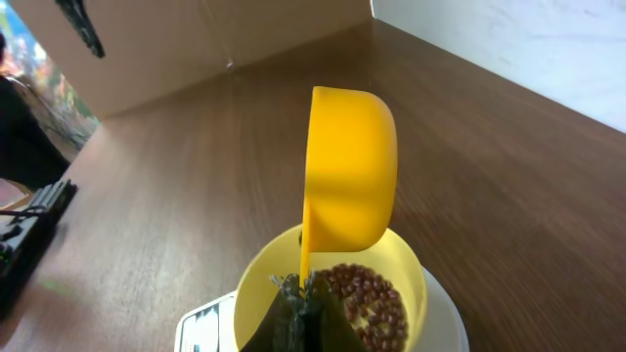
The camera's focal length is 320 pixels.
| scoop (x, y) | (x=351, y=181) |
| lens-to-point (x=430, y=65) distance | 574 mm |
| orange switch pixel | no orange switch in this image |
